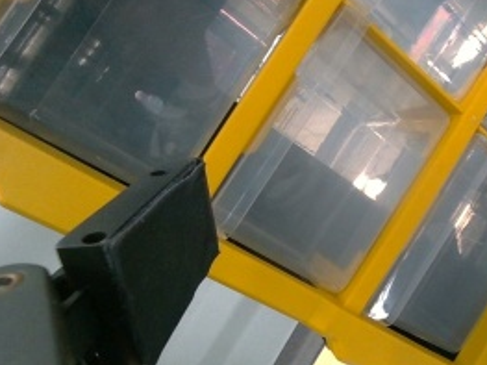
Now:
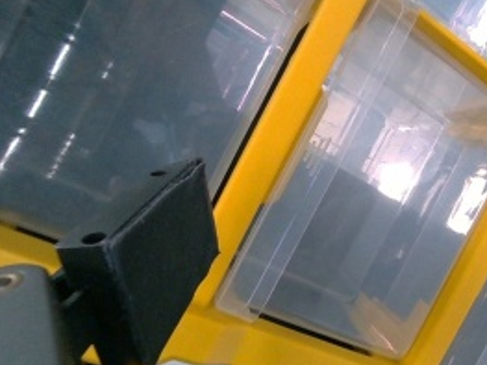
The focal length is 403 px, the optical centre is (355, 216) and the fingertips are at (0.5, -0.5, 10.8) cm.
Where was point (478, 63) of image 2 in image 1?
[416, 71]
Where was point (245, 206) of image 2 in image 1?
[228, 156]
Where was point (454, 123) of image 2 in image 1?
[396, 115]
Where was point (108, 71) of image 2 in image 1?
[117, 51]
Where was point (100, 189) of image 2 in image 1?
[108, 139]
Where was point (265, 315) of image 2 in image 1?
[233, 240]
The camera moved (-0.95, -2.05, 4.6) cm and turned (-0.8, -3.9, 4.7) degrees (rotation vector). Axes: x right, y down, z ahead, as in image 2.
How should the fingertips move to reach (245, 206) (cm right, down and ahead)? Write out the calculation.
In image 1: (228, 156)
Lens distortion: small
Corrected for the turn = (228, 156) rotated by (0.8, 3.9, -4.7) degrees = (253, 161)
Parallax in y = 161 - 206 = -45 px
Pixels from centre = 161 - 216 = -55 px
Depth = (focal length * move down - pixels from centre * move ahead) / parallax = (403 * (-2.05) - (-55) * 4.6) / (-45) = (-826.15 - (-253)) / (-45) = -573.15 / (-45) = 12.7 cm
Right of the camera = (x - centre x) * depth / focal length = (245 - 355) * 12.7 / 403 = -3.5 cm
Down from the camera = (y - centre y) * depth / focal length = (206 - 216) * 12.7 / 403 = -0.3 cm
Offset = (right, down, depth) - fingertips = (-3.5, -0.3, 12.7) - (0.5, -0.5, 10.8) = (-4.0, 0.2, 1.9) cm
Between the fingers? no
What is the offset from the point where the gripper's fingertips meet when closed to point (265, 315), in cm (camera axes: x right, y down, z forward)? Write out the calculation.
In image 1: (233, 240)
Lens distortion: small
Corrected for the turn = (233, 240) rotated by (0.8, 3.9, -4.7) degrees = (265, 243)
Parallax in y = 243 - 315 = -72 px
Pixels from centre = 243 - 216 = 27 px
Depth = (focal length * move down - pixels from centre * move ahead) / parallax = (403 * (-2.05) - 27 * 4.6) / (-72) = (-826.15 - 124.2) / (-72) = -950.35 / (-72) = 13.2 cm
Right of the camera = (x - centre x) * depth / focal length = (265 - 355) * 13.2 / 403 = -2.9 cm
Down from the camera = (y - centre y) * depth / focal length = (315 - 216) * 13.2 / 403 = 3.2 cm
Offset = (right, down, depth) - fingertips = (-2.9, 3.2, 13.2) - (0.5, -0.5, 10.8) = (-3.4, 3.7, 2.4) cm
Between the fingers? no
